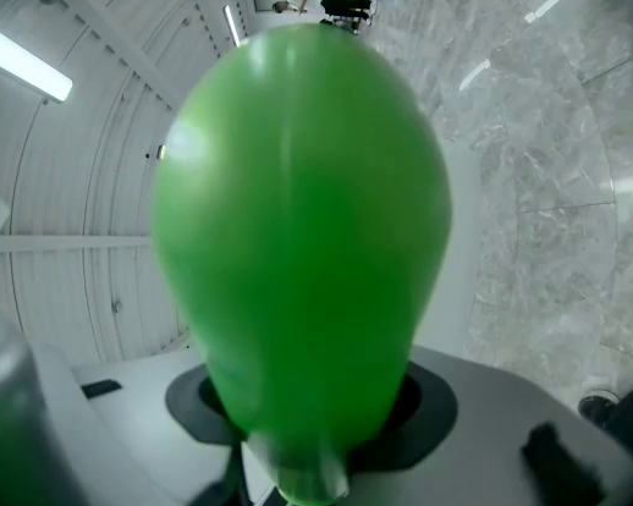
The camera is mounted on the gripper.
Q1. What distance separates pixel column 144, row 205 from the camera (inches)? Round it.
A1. 68 in.

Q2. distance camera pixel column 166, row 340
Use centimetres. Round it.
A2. 225 cm.

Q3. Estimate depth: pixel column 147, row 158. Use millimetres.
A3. 1609 mm.

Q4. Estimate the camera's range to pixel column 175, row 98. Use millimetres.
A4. 1626 mm.

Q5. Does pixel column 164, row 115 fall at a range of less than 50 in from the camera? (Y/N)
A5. N.

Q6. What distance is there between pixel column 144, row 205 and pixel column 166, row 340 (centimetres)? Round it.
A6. 204 cm.

